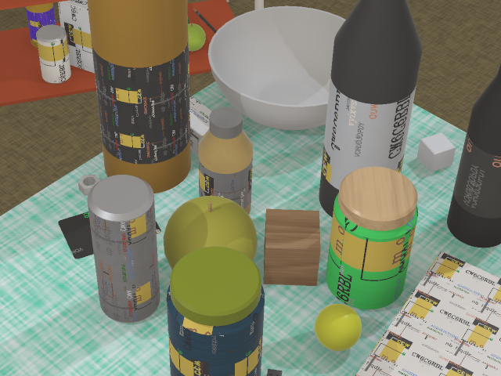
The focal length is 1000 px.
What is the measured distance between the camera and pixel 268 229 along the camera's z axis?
892mm

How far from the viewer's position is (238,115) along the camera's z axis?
2.962ft

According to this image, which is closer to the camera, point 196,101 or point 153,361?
point 153,361

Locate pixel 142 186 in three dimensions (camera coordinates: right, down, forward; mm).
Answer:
(-87, -2, 804)

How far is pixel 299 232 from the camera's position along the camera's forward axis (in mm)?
890

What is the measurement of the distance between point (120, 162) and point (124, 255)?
0.18 m

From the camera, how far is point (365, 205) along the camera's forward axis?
0.82 metres

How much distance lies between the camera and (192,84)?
230.9 cm

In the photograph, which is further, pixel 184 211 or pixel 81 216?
pixel 81 216

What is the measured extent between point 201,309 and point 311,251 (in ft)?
0.67

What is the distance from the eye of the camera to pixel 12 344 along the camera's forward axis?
85.3 centimetres

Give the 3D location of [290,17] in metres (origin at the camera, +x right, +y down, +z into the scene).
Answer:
(0.044, -0.190, 1.116)

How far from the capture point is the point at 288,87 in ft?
3.65

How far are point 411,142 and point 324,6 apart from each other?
1557 mm

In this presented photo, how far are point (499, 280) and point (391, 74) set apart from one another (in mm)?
208

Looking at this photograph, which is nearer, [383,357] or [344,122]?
[383,357]

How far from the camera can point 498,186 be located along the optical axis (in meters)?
0.89
